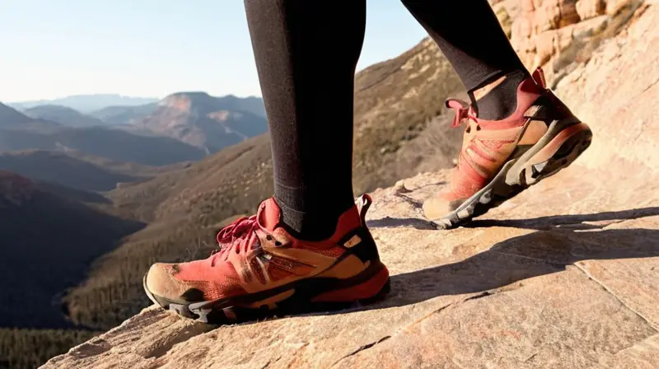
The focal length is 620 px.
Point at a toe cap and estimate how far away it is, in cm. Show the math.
Position in the image: (165, 282)
Opposite edges: (151, 266), (184, 301)
Span in the image = sqrt((184 - 151)^2 + (301 - 266)^2) = 48 px
True span: about 5.8 cm
Distance from the camera = focal length * true span / span in the image = 620 * 5.8 / 48 = 74.9 cm
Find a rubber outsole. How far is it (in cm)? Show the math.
Position in the image: (278, 300)
Opposite edges: (155, 302), (390, 285)
Span in the image = sqrt((390 - 155)^2 + (302 - 285)^2) = 236 px
True span: about 27.4 cm
Distance from the camera = focal length * true span / span in the image = 620 * 27.4 / 236 = 72.0 cm
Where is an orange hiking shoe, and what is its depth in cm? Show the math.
Position in the image: (273, 270)
Opposite edges: (145, 290), (379, 257)
Span in the image = sqrt((379 - 145)^2 + (290 - 257)^2) = 236 px
True span: about 27.4 cm
Distance from the camera = focal length * true span / span in the image = 620 * 27.4 / 236 = 72.0 cm
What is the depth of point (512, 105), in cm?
85.0
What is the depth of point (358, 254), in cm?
72.3
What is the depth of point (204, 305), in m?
0.726
